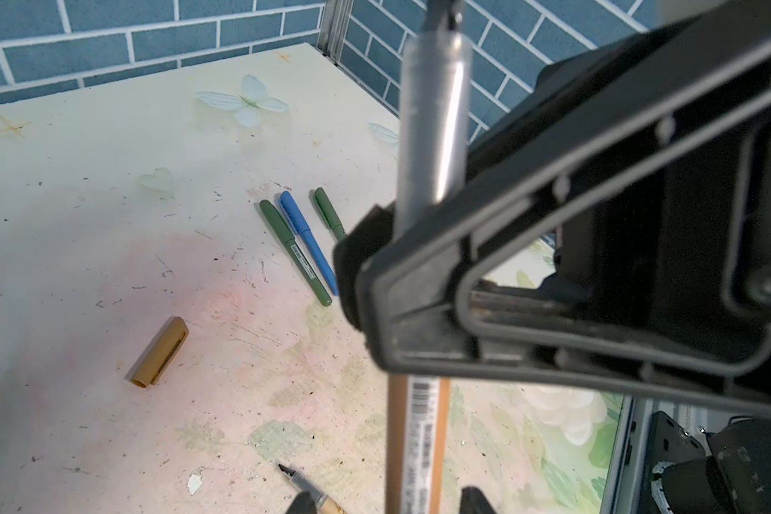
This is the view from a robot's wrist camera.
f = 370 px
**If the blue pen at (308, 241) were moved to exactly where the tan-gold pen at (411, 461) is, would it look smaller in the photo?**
no

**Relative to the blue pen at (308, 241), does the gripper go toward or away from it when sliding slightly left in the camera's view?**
toward

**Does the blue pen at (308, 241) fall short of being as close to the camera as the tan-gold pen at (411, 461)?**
yes

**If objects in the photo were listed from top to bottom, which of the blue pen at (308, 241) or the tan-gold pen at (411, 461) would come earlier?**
the blue pen

